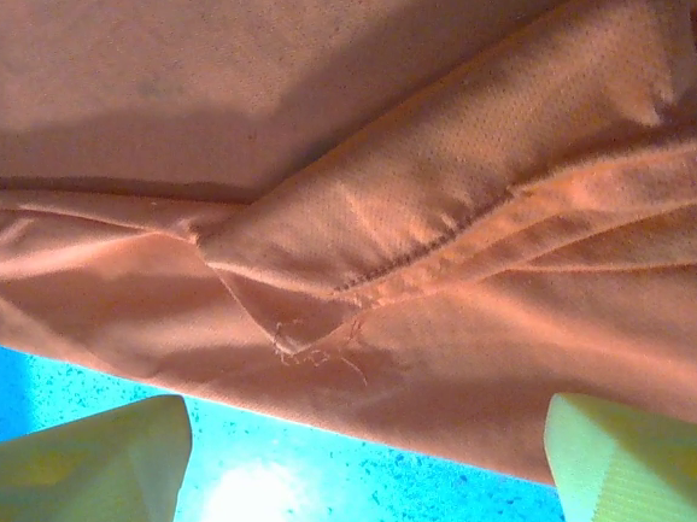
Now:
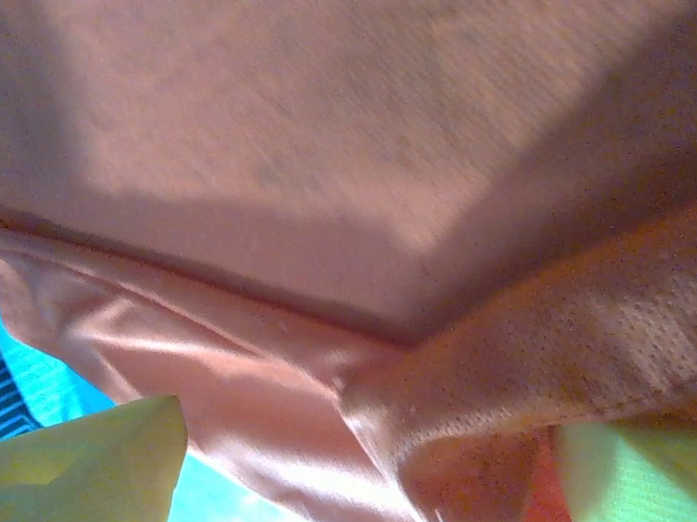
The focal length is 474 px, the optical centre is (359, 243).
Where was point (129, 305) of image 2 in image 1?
[28, 223]
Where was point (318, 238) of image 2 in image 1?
[184, 132]
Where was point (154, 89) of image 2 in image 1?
[64, 33]
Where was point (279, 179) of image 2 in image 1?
[156, 91]
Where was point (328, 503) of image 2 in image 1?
[193, 363]
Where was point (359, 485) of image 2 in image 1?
[215, 332]
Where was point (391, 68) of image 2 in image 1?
[224, 2]
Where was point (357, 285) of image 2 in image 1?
[210, 163]
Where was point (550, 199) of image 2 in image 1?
[311, 74]
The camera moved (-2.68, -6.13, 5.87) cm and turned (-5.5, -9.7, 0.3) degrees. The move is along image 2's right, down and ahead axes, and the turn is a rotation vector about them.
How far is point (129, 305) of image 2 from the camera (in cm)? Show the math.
Same point in image 1: (28, 223)
Lens distortion: small
Corrected for the turn = (28, 223) rotated by (5.5, 9.7, -0.3) degrees = (133, 182)
Parallax in y = 182 - 305 = -123 px
Pixels from centre = 182 - 243 = -61 px
Depth = (focal length · move down - pixels from centre · move ahead) / parallax = (474 · (-6.13) - (-61) · 5.87) / (-123) = (-2905.62 - (-358.07)) / (-123) = -2547.55 / (-123) = 20.7 cm
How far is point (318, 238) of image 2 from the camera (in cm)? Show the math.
Same point in image 1: (184, 132)
Lens distortion: small
Corrected for the turn = (184, 132) rotated by (5.5, 9.7, -0.3) degrees = (267, 90)
Parallax in y = 90 - 238 = -148 px
Pixels from centre = 90 - 243 = -153 px
Depth = (focal length · move down - pixels from centre · move ahead) / parallax = (474 · (-6.13) - (-153) · 5.87) / (-148) = (-2905.62 - (-898.11)) / (-148) = -2007.51 / (-148) = 13.6 cm
